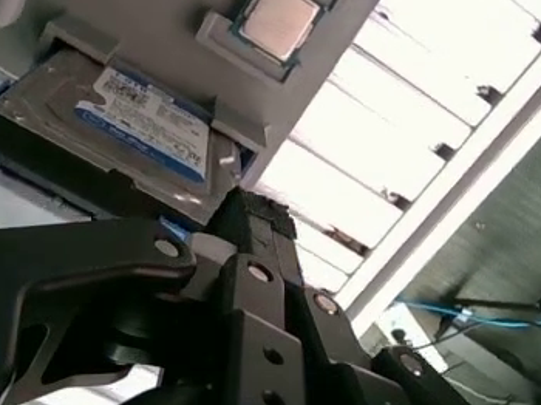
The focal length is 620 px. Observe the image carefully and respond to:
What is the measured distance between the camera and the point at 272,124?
362 millimetres

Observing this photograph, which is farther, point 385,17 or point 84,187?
point 385,17

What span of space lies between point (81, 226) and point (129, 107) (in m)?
0.18

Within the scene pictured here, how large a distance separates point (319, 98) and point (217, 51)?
0.07 metres

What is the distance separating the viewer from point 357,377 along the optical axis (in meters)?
0.10

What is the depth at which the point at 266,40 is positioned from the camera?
1.088ft

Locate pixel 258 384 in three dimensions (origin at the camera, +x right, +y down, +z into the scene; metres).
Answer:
(-0.002, 0.025, 0.084)

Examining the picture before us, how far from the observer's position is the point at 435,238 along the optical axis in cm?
40.6

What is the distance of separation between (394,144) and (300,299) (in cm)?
27.0

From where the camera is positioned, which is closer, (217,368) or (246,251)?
(217,368)

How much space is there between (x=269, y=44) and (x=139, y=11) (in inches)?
2.81

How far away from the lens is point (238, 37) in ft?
1.09

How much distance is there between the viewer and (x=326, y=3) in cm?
33.0

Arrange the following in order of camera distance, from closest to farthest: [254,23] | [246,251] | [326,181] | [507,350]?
[246,251] → [254,23] → [326,181] → [507,350]

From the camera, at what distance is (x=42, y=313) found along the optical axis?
0.286 feet

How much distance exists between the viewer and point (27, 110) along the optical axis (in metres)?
0.21

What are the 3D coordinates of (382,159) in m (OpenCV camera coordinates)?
(0.067, -0.025, 0.385)

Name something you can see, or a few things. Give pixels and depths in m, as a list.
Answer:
- disk [130, 127]: 0.257 m
